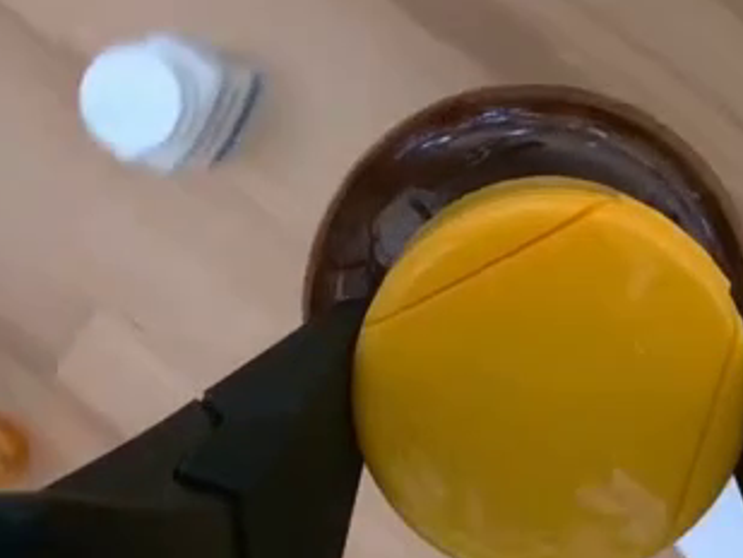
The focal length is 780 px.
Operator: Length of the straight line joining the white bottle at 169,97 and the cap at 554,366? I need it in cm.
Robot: around 23.8 cm
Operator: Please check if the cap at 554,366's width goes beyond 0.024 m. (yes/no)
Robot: yes
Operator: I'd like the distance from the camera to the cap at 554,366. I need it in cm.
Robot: around 8.5 cm
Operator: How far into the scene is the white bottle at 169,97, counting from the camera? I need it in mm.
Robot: around 283 mm
